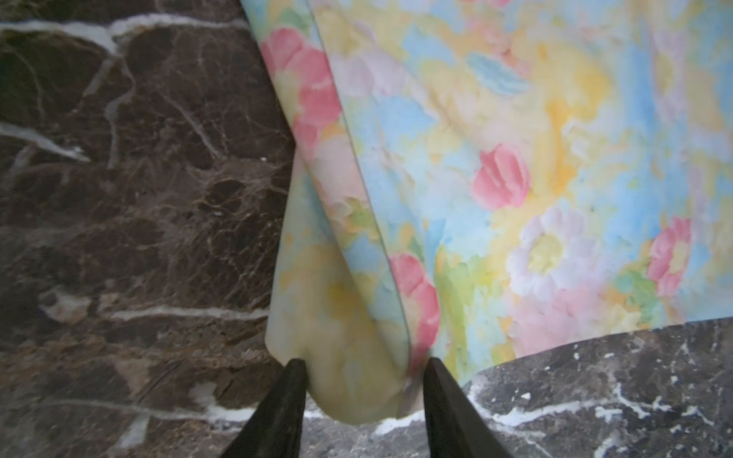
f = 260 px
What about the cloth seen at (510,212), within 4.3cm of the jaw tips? No
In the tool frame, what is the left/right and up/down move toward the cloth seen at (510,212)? Right: 7.1cm, up: 4.0cm
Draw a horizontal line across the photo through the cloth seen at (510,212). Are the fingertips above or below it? Below
